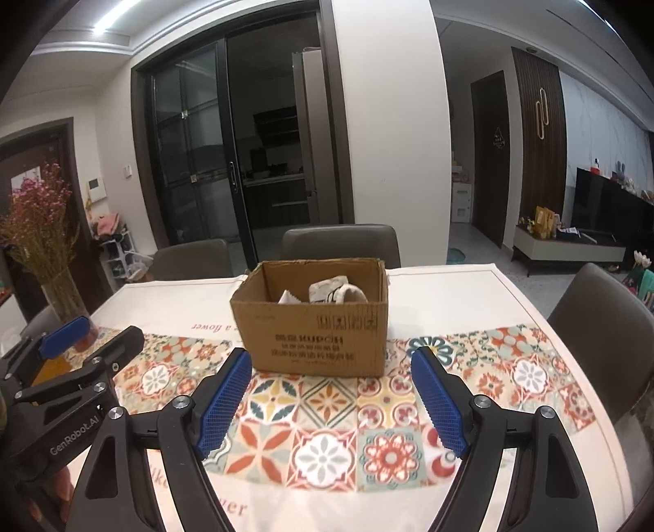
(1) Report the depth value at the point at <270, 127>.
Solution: 120.5 inches
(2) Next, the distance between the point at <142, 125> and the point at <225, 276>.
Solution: 65.5 inches
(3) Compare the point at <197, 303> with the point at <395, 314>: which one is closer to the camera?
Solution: the point at <395, 314>
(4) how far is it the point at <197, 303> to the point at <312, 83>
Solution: 57.8 inches
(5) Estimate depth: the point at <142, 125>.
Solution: 48.7 inches
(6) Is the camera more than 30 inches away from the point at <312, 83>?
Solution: yes
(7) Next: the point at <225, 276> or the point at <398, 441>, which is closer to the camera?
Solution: the point at <398, 441>
